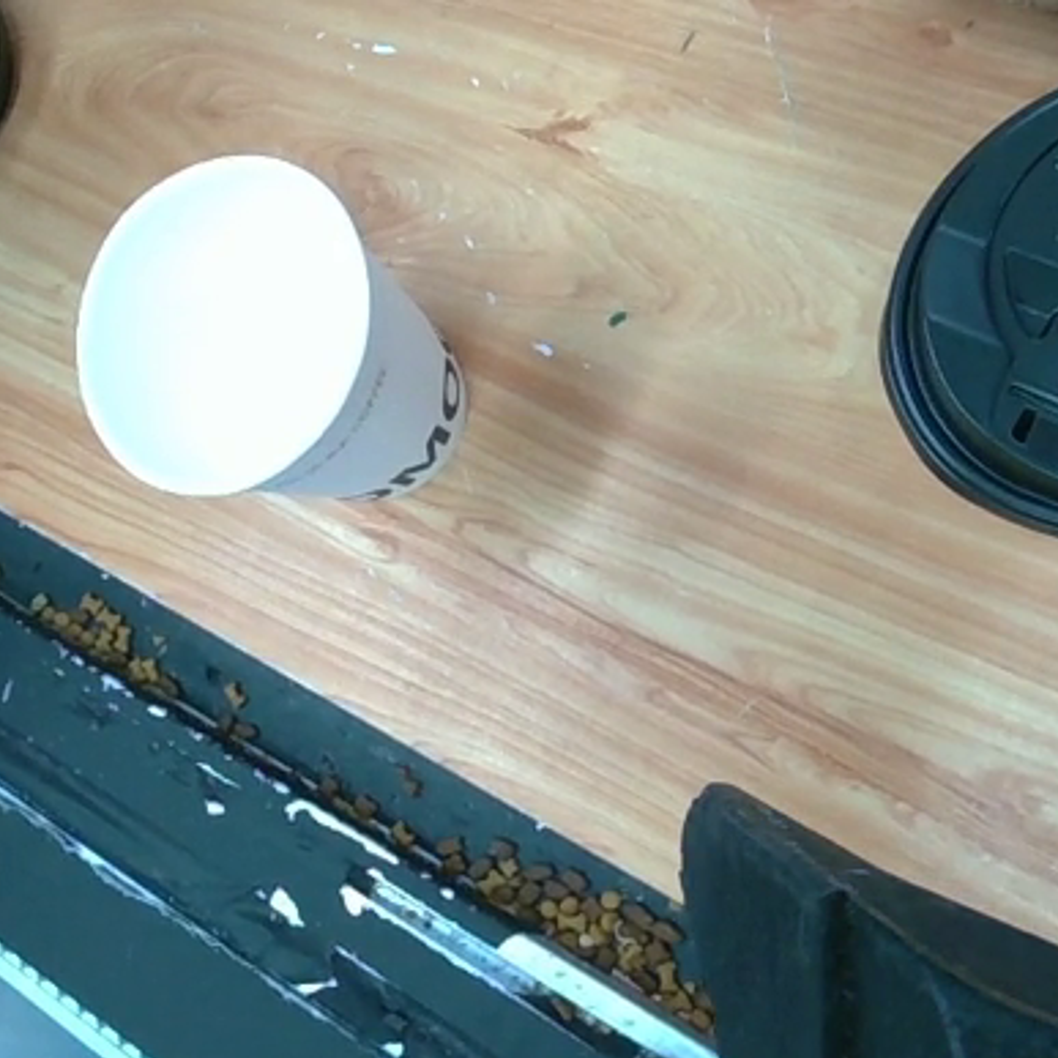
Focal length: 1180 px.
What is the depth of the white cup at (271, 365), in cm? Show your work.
Real size ≈ 8.4 cm
Edges: (268, 490), (278, 160)
Size in the image = sqrt((278 - 268)^2 + (490 - 160)^2) = 330 px
Distance from the camera = focal length * real size / size in the image = 1180 * 8.4 / 330 = 30.0 cm
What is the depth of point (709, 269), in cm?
36.0
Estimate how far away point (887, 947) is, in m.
0.088
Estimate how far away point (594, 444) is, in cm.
37.4
